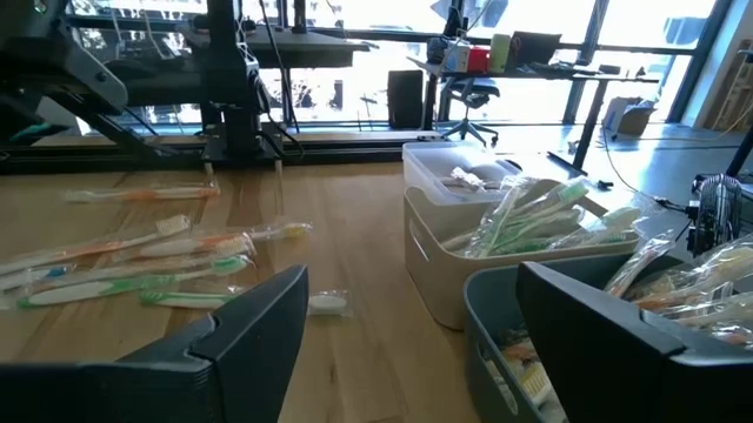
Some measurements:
The approach-axis offset between the TCP and the grey bin near (495, 316) is 14.8 cm.
With respect to the gripper tips, the lateral displacement of the grey bin near (495, 316) is 7.4 cm right.
The lateral offset of the beige bin near (440, 270) from the gripper fingertips is 3.4 cm right.
Projected onto the approach axis, the distance from the fingertips to the beige bin near (440, 270) comes to 17.4 cm.
The straight-line distance between the gripper tips and the toothbrush near (100, 288) is 35.6 cm.
Viewed through the wrist-mounted camera, the grey bin near (495, 316) is displaced vertically from the gripper's boresight by 12.1 cm down.
